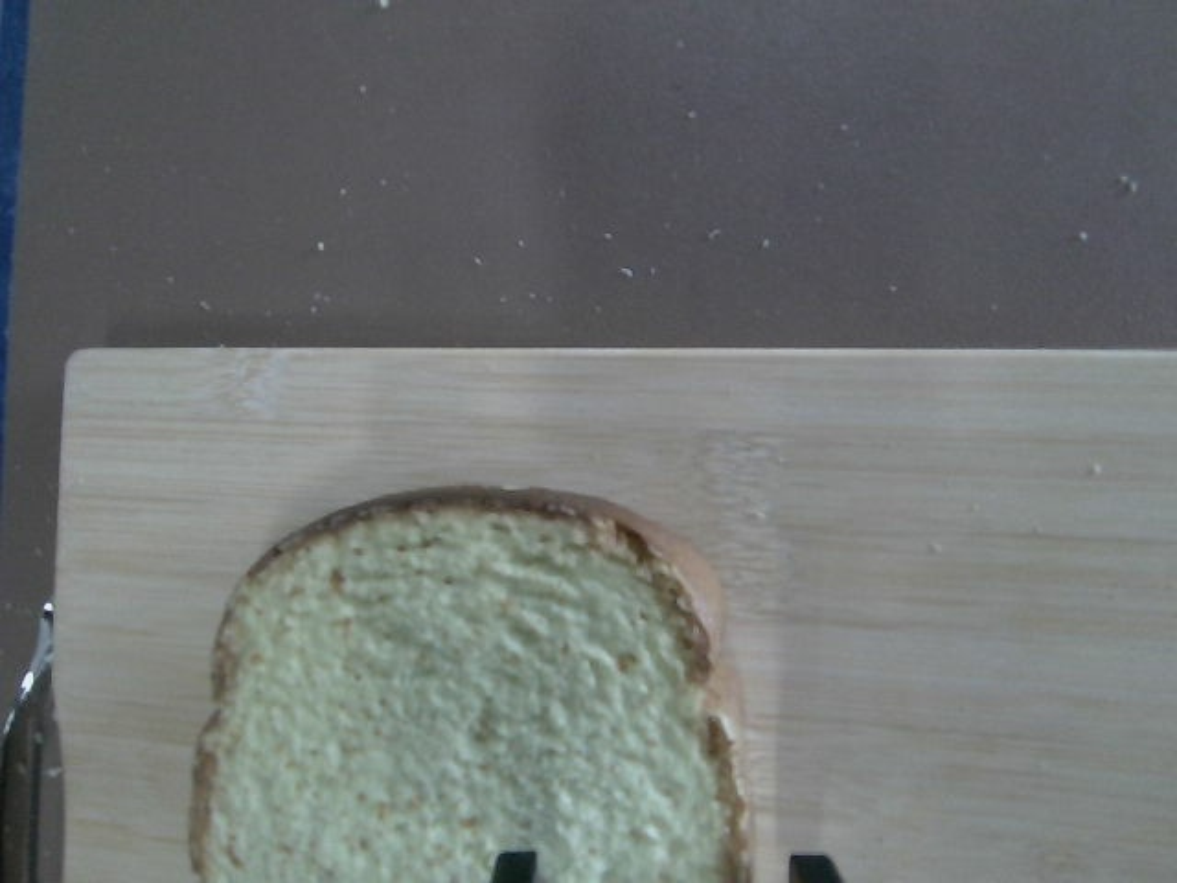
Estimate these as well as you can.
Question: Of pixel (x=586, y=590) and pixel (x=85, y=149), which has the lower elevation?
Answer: pixel (x=85, y=149)

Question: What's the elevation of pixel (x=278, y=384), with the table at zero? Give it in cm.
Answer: 1.6

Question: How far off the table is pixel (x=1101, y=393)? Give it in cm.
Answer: 1.5

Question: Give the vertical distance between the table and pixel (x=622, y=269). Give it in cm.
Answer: 0.0

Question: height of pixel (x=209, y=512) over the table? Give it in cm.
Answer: 1.7

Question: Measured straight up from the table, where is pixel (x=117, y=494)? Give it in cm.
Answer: 1.7

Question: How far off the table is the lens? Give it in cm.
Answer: 19.3

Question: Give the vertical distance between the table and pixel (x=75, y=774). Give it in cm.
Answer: 1.8

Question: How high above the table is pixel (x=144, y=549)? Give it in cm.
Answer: 1.7

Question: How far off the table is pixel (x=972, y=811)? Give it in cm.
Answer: 1.5

